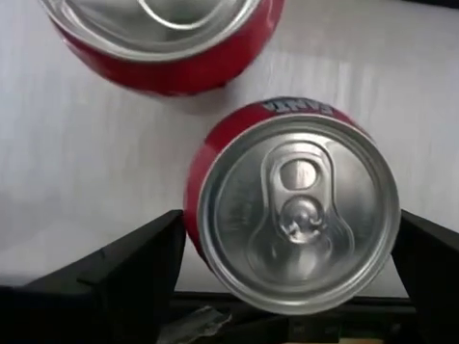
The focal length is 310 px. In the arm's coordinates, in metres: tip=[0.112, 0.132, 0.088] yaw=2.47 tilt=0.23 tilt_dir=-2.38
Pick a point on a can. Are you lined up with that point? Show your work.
Can: pixel (292, 210)
Where the gripper would land: (290, 226)
Error right in the image ≈ -0.002 m
Error up in the image ≈ 0.012 m
Image right, in the arm's axes = (cos(yaw), sin(yaw)) = (cos(2.47), sin(2.47)) = (-0.783, 0.622)
Image up, in the arm's axes = (-sin(yaw), cos(yaw)) = (-0.622, -0.783)
Move = error right × image right + error up × image up = -0.002 × (-0.783, 0.622) + 0.012 × (-0.622, -0.783) = (-0.006, -0.011) m
New position = tip + move = (0.112, 0.132) + (-0.006, -0.011) = (0.106, 0.121) m
Distance to move = √((-0.006)² + (-0.011)²) = 0.013 m
Lined up (within 0.02 m)? 0.013 < 0.02, so yes
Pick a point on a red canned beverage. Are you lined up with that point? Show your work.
Red canned beverage: pixel (170, 47)
Where the gripper would land: (290, 226)
Error right in the image ≈ -0.031 m
Error up in the image ≈ 0.052 m
Image right, in the arm's axes = (cos(yaw), sin(yaw)) = (cos(2.47), sin(2.47)) = (-0.783, 0.622)
Image up, in the arm's axes = (-sin(yaw), cos(yaw)) = (-0.622, -0.783)
Move = error right × image right + error up × image up = -0.031 × (-0.783, 0.622) + 0.052 × (-0.622, -0.783) = (-0.008, -0.060) m
New position = tip + move = (0.112, 0.132) + (-0.008, -0.060) = (0.104, 0.072) m
Distance to move = √((-0.008)² + (-0.060)²) = 0.061 m
Lined up (within 0.02 m)? 0.061 ≥ 0.02, so no
